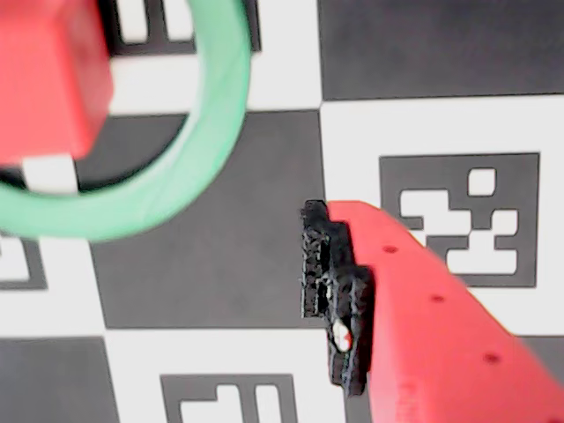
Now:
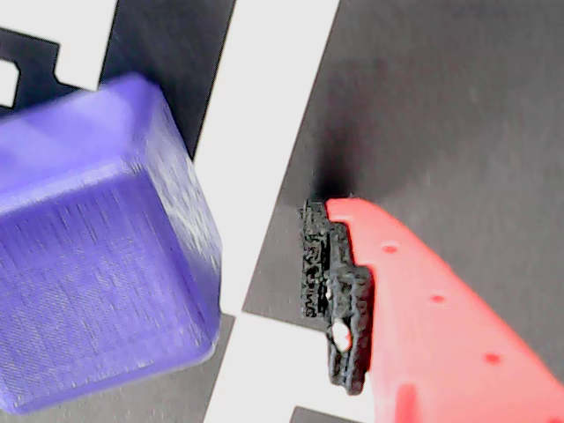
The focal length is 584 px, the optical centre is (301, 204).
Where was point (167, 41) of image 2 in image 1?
out of view
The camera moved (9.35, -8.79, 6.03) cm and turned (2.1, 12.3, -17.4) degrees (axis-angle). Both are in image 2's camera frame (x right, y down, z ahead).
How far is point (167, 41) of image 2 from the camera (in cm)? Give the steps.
Same point in image 1: out of view, so can't triangulate
Depth by eye ≈ 12.8 cm
